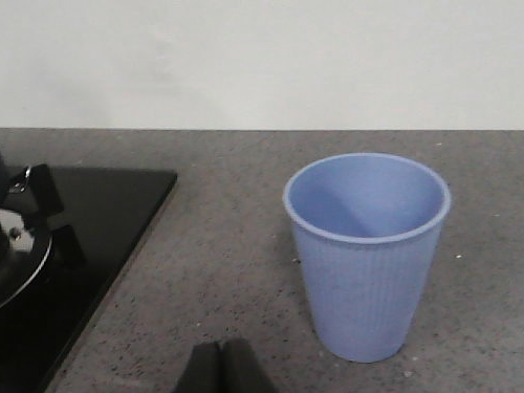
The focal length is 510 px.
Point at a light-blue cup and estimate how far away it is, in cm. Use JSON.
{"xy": [367, 253], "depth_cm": 24.2}
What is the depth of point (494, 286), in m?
0.349
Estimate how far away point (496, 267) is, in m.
0.363
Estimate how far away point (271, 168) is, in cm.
50.5
